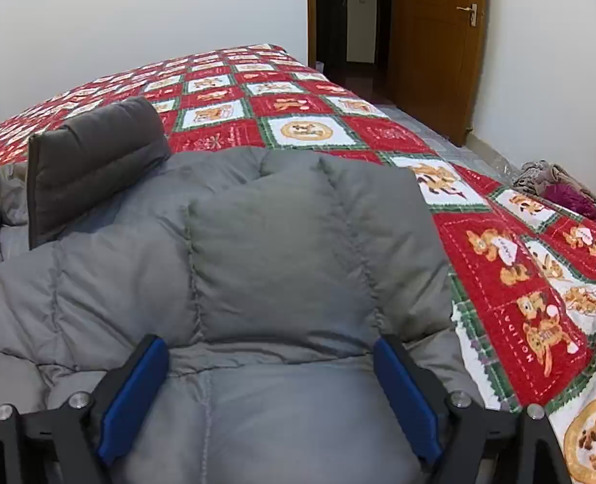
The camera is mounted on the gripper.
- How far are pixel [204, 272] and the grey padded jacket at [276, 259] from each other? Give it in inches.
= 1.1
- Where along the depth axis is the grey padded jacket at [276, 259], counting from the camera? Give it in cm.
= 11.3
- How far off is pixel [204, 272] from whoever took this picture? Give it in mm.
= 111
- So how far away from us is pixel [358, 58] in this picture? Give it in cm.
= 303.4
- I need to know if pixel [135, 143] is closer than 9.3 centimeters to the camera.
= no
